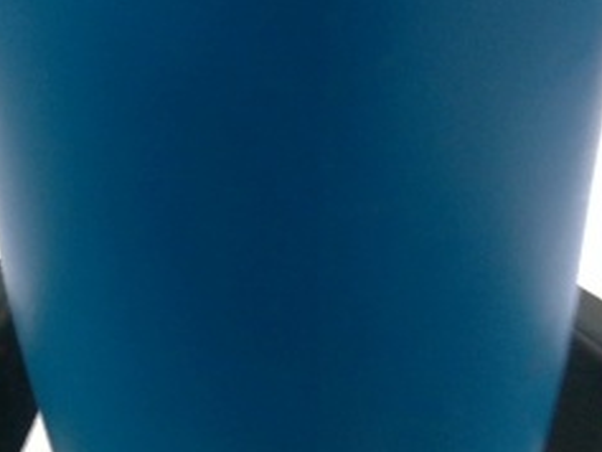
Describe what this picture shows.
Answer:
A smooth, rounded surface that narrows toward the bottom fills most of the close-up view, with dark parts at the lower left and right and bright white patches at the edges.
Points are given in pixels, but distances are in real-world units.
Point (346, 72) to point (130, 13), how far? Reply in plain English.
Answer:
distance from point (346, 72) to point (130, 13) is roughly 1.6 cm
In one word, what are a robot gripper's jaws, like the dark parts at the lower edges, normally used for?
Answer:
Grasping
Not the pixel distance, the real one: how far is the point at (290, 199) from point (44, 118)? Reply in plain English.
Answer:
A straight line from the point at (290, 199) to point (44, 118) would be 2.2 cm long.
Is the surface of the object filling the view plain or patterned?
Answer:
Plain, with no pattern
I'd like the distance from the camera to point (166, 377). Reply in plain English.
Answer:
The depth of point (166, 377) is 5.1 cm.
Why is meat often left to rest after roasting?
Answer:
So it keeps its juices
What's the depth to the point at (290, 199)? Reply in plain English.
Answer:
The distance between the camera and the point at (290, 199) comes out to 4.4 cm.
